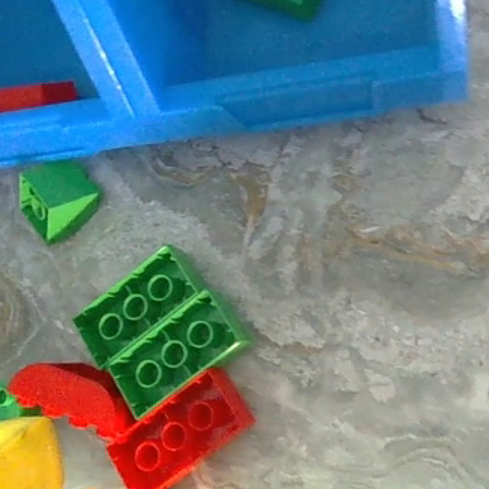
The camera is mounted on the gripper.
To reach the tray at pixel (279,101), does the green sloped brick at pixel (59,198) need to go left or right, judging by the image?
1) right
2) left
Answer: 1
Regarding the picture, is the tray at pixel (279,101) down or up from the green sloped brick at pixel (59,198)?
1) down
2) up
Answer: 2
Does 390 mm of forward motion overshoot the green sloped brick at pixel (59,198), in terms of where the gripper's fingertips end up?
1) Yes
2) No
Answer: 1
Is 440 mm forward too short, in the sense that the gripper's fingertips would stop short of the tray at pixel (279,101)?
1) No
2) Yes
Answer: 1
